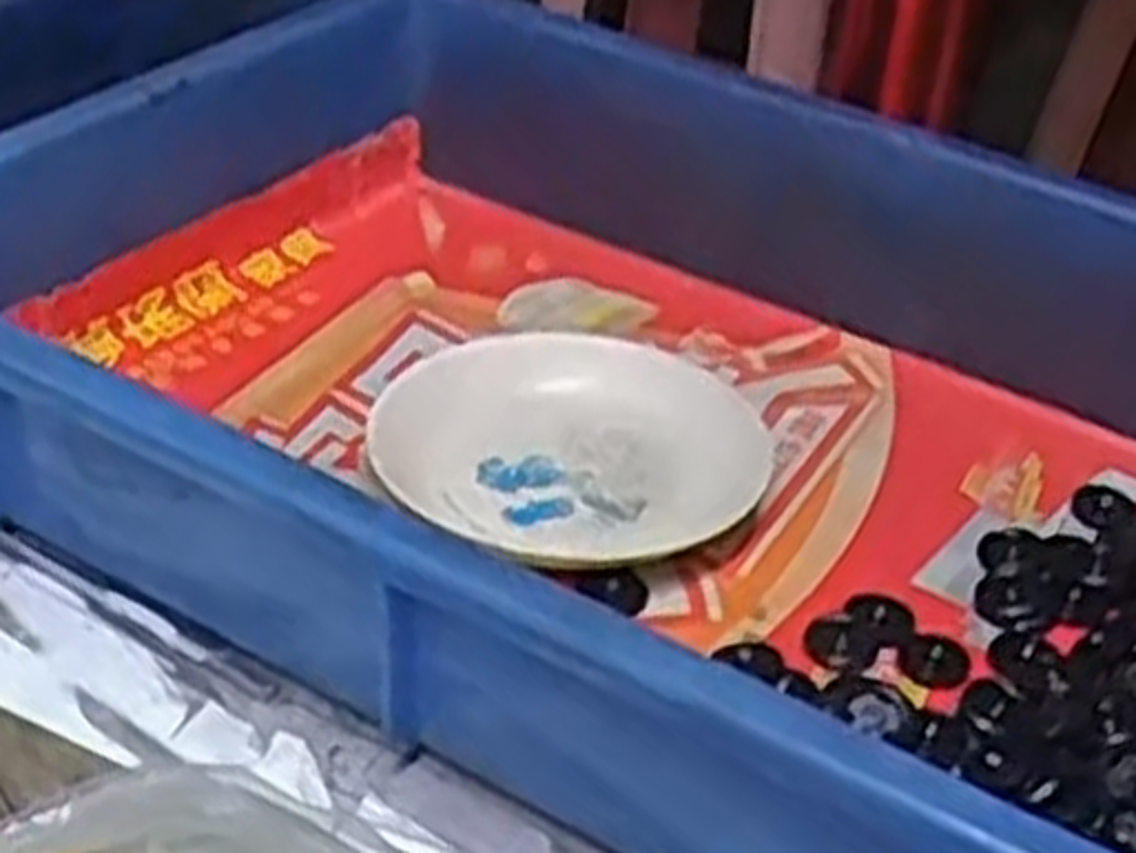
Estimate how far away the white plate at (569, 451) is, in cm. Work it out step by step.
Edges: (366, 451), (775, 451)
Physical size: about 12.4 cm
Apparent size = 775 - 366 = 409 px
Focal length: about 1750 px
Distance = focal length * physical size / apparent size = 1750 * 12.4 / 409 = 53.1 cm
